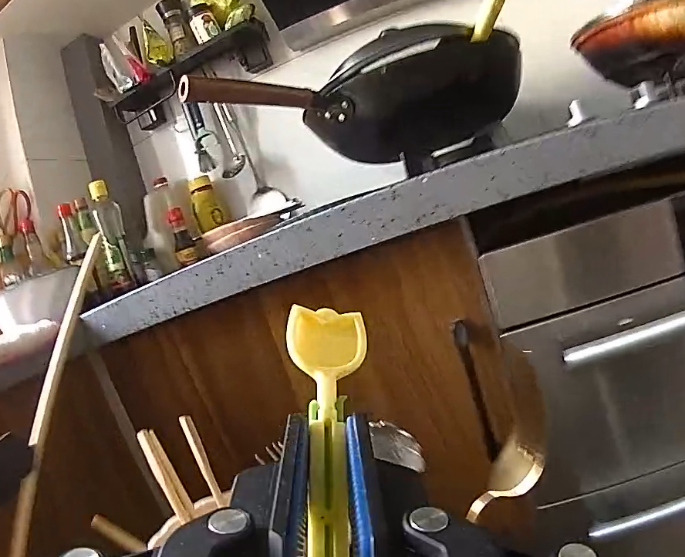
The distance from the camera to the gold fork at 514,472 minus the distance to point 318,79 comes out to -827 mm.
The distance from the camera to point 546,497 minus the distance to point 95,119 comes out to -592 mm.
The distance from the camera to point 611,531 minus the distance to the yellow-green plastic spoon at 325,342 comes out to 244 mm.
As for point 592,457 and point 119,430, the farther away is point 119,430.
